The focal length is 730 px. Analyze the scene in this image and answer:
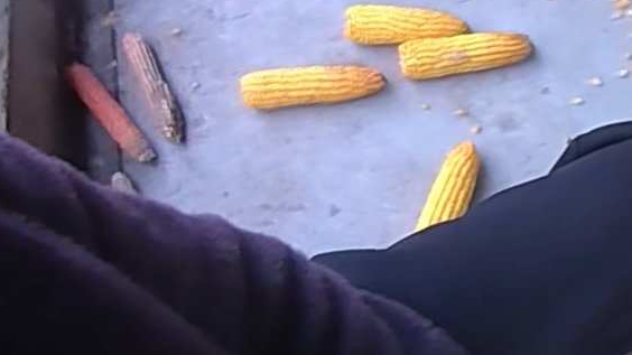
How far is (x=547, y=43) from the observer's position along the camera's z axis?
110.7 centimetres

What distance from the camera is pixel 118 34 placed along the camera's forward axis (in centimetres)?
117.9

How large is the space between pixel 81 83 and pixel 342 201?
43.5cm

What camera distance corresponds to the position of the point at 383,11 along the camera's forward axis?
3.564 ft

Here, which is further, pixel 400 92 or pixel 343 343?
pixel 400 92

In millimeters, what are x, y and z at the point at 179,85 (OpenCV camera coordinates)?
(-205, -140, 1122)

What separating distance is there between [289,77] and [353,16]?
0.141 meters

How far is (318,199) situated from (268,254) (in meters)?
0.580

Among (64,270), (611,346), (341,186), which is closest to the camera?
(64,270)

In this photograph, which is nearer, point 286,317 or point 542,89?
point 286,317

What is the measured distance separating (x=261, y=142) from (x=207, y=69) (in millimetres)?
157

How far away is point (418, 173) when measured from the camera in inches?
39.76

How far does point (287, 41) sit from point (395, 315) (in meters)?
0.723

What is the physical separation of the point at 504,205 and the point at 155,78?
2.288 feet

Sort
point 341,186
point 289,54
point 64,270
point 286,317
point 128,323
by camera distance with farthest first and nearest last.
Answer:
point 289,54 > point 341,186 > point 286,317 > point 128,323 > point 64,270

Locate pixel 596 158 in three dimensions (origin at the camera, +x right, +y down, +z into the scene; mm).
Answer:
(196, -13, 498)

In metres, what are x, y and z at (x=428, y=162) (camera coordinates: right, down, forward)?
(0.159, -0.020, 1.021)

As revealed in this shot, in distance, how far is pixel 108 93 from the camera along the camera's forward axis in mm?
1106

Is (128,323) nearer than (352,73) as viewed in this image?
Yes

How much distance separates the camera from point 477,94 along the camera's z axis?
1.074 meters

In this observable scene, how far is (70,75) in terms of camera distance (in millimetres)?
1123

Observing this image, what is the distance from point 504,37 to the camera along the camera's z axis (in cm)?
104.8

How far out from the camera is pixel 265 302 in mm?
427
